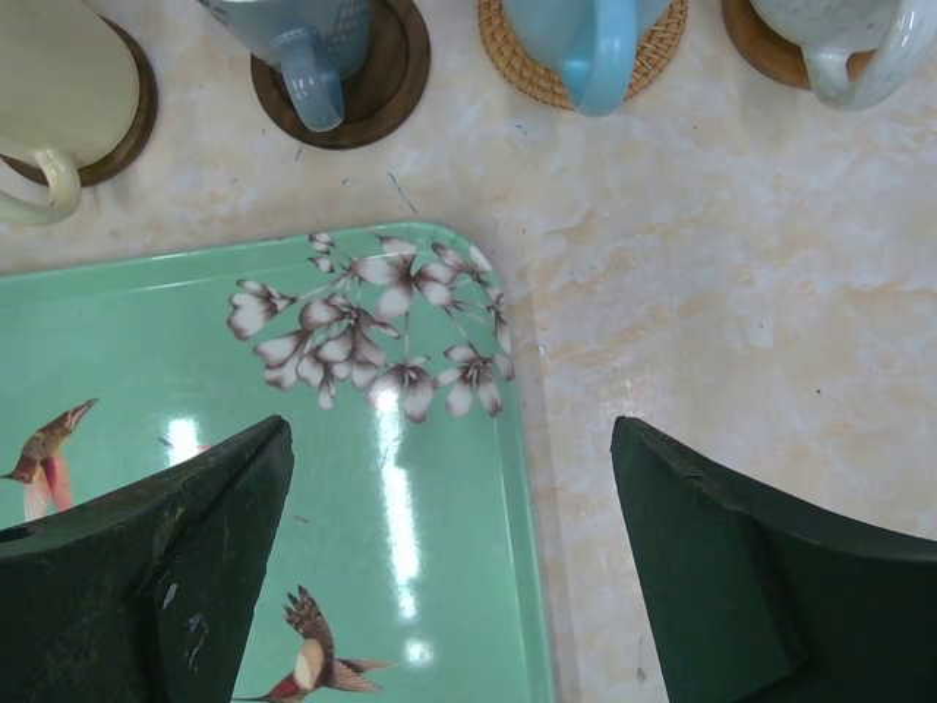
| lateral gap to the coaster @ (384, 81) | 3.7cm left |
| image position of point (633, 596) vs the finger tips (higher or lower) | lower |
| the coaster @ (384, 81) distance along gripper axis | 20.1cm |
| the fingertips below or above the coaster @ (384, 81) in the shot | below |
